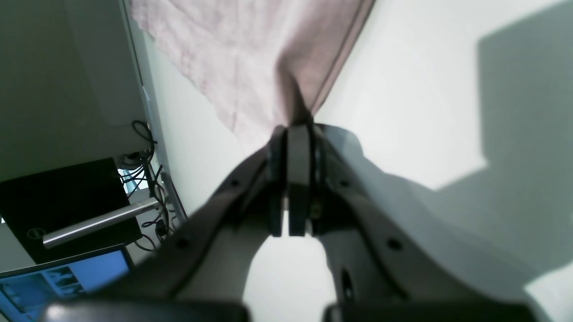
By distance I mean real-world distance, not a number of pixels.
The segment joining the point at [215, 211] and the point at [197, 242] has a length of 1.1 cm.
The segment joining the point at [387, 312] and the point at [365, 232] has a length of 2.8 cm.
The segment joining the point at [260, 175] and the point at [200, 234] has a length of 3.1 cm.
